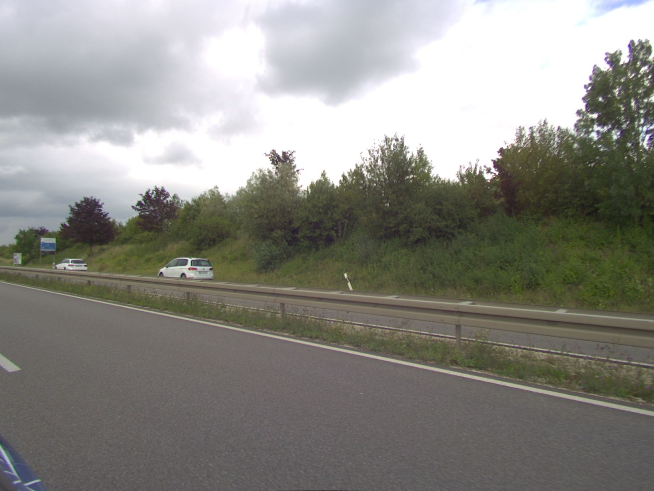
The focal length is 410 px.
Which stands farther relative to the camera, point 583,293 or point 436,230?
point 436,230

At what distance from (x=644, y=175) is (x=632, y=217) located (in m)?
3.04

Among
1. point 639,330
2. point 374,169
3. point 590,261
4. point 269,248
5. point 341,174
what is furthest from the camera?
point 341,174

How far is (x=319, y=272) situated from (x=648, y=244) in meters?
17.5

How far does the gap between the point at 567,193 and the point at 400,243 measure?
930 cm

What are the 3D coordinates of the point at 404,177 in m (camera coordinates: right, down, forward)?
(5.14, -4.34, 26.93)

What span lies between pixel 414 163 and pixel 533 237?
877cm

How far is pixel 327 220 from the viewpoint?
30234 millimetres

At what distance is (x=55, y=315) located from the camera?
32.7ft

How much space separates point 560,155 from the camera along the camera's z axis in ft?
71.6

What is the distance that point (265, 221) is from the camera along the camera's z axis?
102 ft

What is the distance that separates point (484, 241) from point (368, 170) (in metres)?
9.15

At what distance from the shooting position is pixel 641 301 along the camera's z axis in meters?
15.3

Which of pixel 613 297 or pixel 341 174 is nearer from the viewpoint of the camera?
pixel 613 297

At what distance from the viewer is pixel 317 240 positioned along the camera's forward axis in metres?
30.6

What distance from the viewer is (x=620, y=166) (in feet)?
57.3

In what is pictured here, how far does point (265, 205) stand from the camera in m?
31.5

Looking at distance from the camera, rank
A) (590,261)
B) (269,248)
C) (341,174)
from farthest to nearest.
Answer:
(341,174) > (269,248) > (590,261)

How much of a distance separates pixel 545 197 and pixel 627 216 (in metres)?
4.31

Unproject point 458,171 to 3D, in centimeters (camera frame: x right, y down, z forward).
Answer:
(1183, -647, 3687)

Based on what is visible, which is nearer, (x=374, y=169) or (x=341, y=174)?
(x=374, y=169)

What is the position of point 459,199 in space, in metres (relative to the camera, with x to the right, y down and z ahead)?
(7.72, -2.60, 23.84)

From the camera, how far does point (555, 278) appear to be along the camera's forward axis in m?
17.7
